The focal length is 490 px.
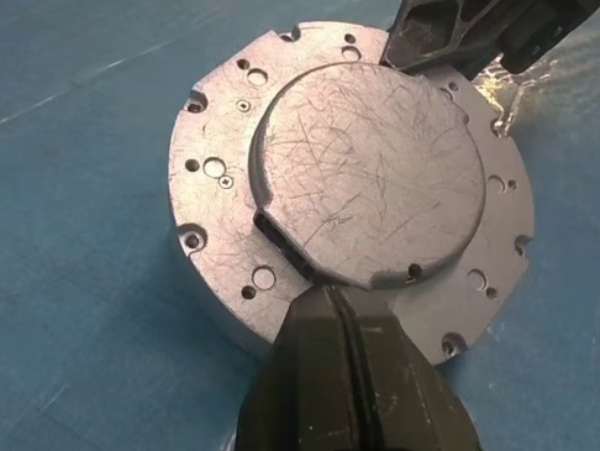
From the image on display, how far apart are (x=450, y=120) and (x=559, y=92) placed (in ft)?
0.551

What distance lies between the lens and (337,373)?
0.066 m

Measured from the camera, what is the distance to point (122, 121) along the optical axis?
0.200 m

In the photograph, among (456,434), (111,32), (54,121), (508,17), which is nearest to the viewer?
(456,434)

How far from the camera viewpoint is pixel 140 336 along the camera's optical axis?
0.134 meters

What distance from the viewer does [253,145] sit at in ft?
0.384

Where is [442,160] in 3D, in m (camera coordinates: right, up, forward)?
(0.035, 0.016, 0.124)

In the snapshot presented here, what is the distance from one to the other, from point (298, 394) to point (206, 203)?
5.9cm

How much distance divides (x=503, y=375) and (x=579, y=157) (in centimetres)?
12.7

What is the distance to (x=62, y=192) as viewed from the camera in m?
0.168

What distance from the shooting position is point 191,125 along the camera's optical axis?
0.385 feet

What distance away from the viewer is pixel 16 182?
16.9cm

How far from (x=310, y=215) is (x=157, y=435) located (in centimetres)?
6.7

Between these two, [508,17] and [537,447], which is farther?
[508,17]

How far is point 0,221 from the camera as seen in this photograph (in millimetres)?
156

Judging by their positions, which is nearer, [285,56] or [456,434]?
[456,434]

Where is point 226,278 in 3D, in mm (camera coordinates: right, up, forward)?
(-16, -12, 104)

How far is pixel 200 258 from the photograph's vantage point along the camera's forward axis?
0.105m

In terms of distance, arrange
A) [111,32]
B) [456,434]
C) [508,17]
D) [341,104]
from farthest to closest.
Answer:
[111,32] > [508,17] > [341,104] > [456,434]

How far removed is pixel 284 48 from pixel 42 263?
0.097 meters

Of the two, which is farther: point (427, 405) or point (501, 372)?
point (501, 372)

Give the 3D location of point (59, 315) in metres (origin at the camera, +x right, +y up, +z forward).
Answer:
(-0.069, -0.026, 0.134)

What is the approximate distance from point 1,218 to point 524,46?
0.587 feet
